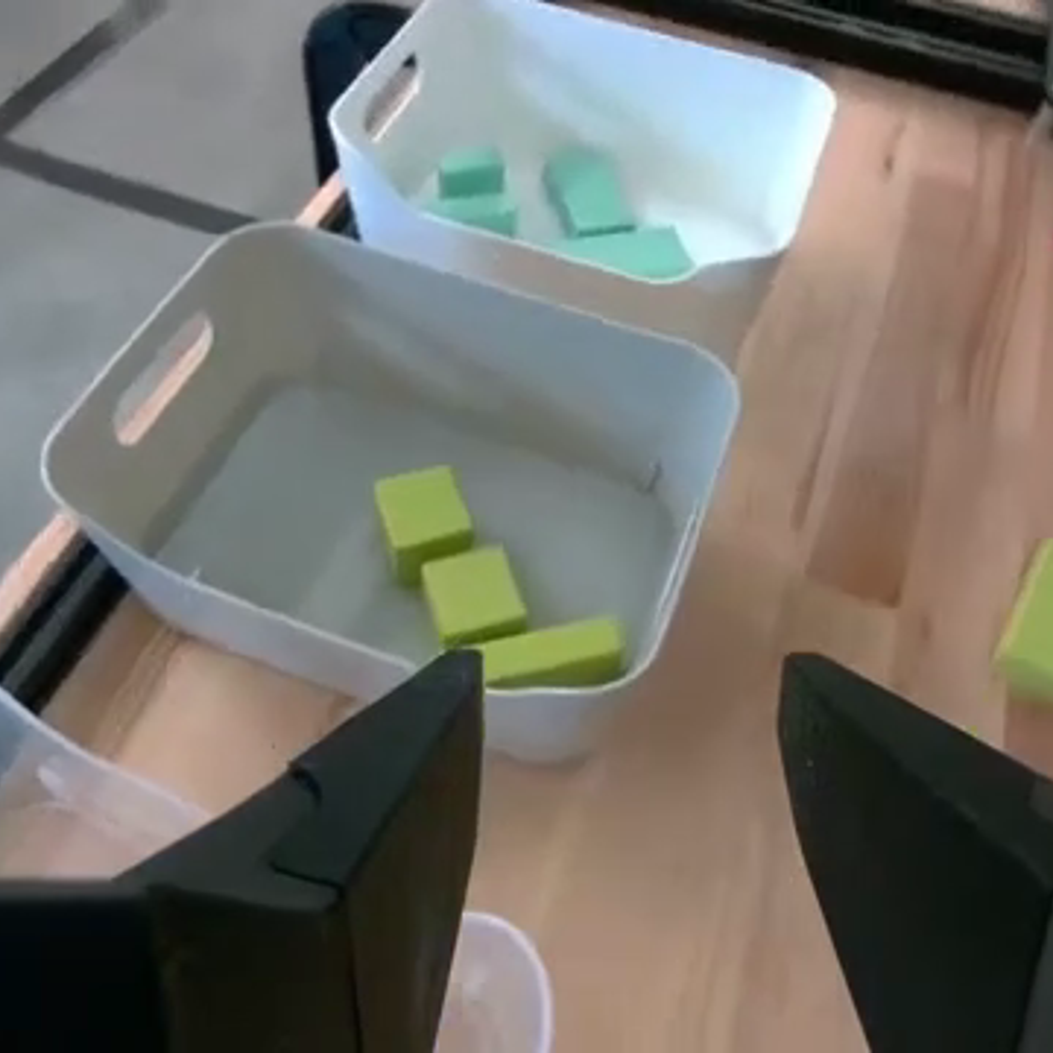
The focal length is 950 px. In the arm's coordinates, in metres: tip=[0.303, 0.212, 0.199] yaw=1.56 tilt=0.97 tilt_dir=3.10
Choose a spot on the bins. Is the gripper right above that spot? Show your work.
Bins: pixel (630, 370)
Spot straight below the gripper: (565, 1012)
Error right in the picture ≈ 0.021 m
Error up in the picture ≈ 0.200 m
Picture right, in the arm's axes = (cos(yaw), sin(yaw)) = (cos(1.56), sin(1.56)) = (0.011, 1.000)
Picture up, in the arm's axes = (-sin(yaw), cos(yaw)) = (-1.000, 0.011)
Move = error right × picture right + error up × picture up = 0.021 × (0.011, 1.000) + 0.200 × (-1.000, 0.011) = (-0.200, 0.023) m
Goal = tip + move = (0.303, 0.212) + (-0.200, 0.023) = (0.103, 0.235) m
Distance to move = √((-0.200)² + 0.023²) = 0.201 m
Lined up (within 0.02 m)? 0.201 ≥ 0.02, so no
